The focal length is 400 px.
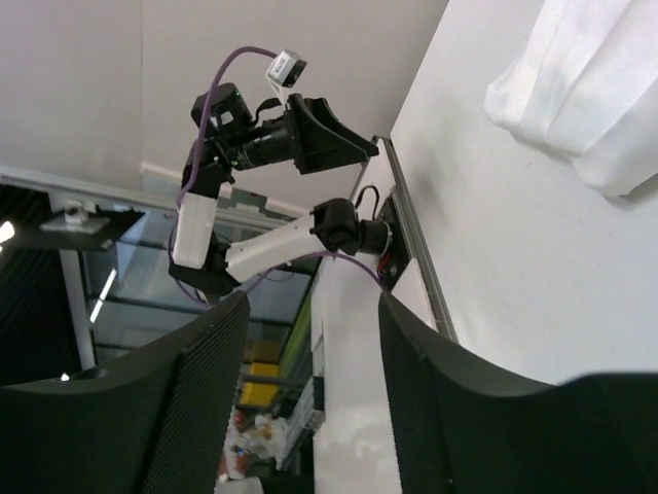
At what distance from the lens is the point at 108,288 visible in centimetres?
468.4

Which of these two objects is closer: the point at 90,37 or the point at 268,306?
the point at 90,37

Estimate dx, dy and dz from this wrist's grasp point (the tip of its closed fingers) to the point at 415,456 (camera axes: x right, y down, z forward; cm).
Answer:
(2.6, 2.9, -5.9)

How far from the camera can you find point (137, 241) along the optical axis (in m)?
4.224

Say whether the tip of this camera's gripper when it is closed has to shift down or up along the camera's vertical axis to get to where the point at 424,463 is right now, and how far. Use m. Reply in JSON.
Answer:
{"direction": "down", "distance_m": 0.027}

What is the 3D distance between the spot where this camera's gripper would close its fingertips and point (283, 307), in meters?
4.770

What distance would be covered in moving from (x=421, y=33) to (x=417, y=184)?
1.109ft

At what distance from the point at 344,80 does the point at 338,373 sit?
2.143ft

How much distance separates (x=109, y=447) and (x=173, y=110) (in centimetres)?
99.7

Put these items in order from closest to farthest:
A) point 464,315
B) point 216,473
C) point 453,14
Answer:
point 216,473 < point 464,315 < point 453,14

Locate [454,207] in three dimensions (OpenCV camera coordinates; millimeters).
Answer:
(178, -65, 571)

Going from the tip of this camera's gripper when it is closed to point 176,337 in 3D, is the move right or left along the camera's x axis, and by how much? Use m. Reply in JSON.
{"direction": "left", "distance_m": 0.031}

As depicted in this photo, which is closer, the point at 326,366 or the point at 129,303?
the point at 326,366

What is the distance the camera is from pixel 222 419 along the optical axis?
11.7 centimetres

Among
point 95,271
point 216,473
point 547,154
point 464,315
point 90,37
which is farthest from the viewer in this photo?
point 95,271

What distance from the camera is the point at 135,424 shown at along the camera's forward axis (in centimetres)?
6.5

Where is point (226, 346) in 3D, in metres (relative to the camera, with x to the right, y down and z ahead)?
(-0.031, 0.028, 0.120)

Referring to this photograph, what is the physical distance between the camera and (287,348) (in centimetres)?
516.4

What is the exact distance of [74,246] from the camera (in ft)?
2.874

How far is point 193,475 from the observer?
0.304ft

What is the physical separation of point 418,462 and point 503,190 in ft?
1.451

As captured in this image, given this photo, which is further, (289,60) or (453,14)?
(453,14)

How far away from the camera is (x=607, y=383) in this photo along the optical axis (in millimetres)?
34

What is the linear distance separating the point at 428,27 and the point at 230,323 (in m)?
0.851

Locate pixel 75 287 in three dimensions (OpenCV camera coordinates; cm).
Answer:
(-283.5, 38.5, 445.6)

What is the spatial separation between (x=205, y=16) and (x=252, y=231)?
0.505 metres

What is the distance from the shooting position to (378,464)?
0.639m
